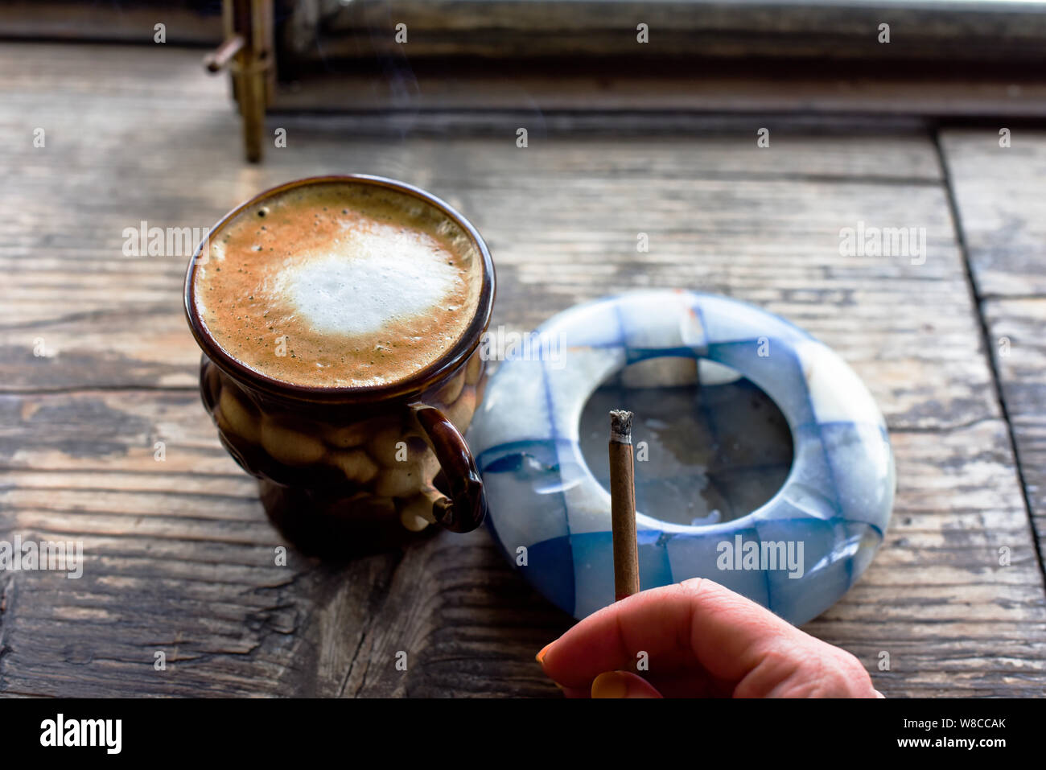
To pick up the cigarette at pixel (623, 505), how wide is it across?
0.006 m
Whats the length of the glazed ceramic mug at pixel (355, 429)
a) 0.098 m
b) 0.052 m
a
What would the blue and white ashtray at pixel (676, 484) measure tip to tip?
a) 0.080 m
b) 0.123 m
b
